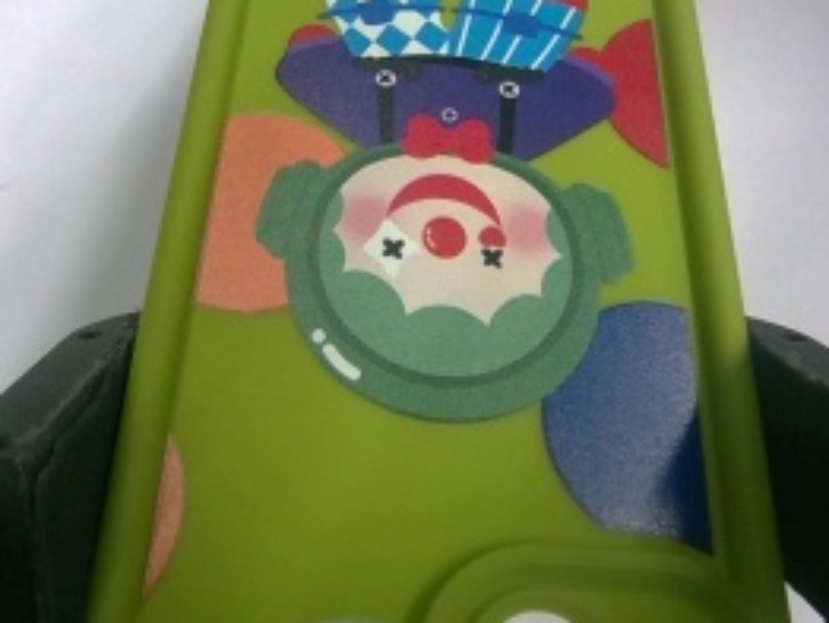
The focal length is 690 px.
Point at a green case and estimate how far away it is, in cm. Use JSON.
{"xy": [438, 482], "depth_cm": 7.0}
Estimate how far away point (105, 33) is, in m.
0.184
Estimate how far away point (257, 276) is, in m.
0.078
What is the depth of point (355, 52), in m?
0.091
